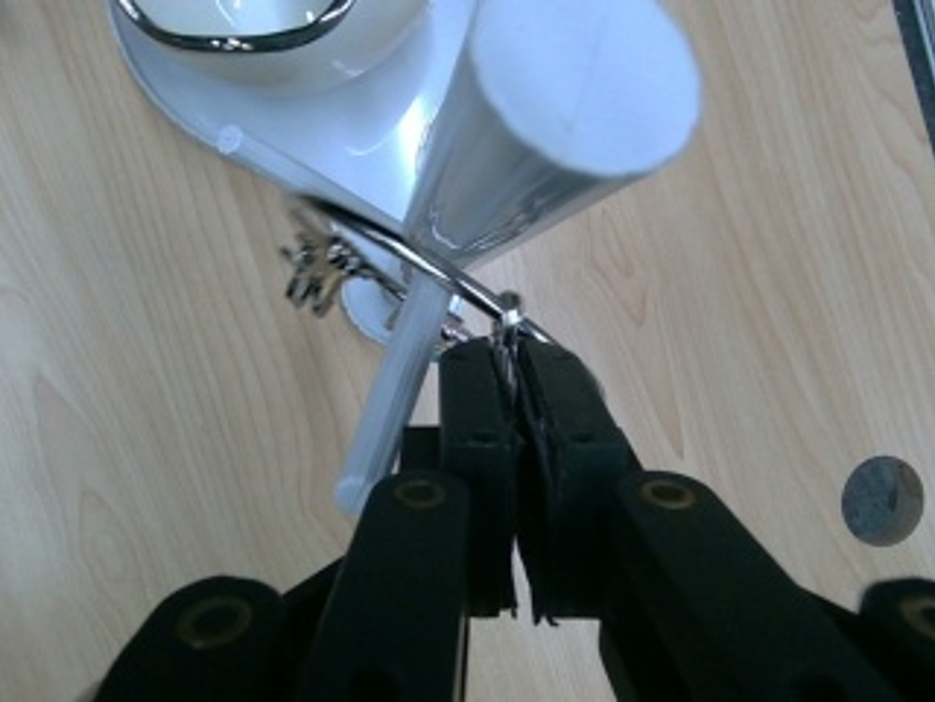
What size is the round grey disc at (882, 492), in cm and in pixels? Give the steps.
Physical size ≈ 4.8 cm
Opposite edges: (882, 457), (882, 545)
Size in the image = 545 - 457 = 88 px
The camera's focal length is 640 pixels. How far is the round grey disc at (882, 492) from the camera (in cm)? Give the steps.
Distance = focal length × physical size / size in the image = 640 × 4.8 / 88 = 34.9 cm
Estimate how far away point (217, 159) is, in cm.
29.4
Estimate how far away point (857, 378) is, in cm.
33.9
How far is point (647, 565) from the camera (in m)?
0.061
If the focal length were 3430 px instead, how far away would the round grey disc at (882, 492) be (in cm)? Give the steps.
Distance = focal length × physical size / size in the image = 3430 × 4.8 / 88 = 187.1 cm
